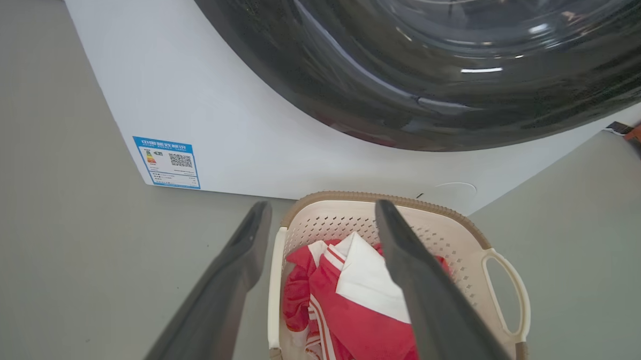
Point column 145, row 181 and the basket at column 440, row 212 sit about 0.458 meters from each other.
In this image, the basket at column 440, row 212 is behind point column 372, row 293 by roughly 0.061 meters.
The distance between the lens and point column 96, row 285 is 0.337 meters.
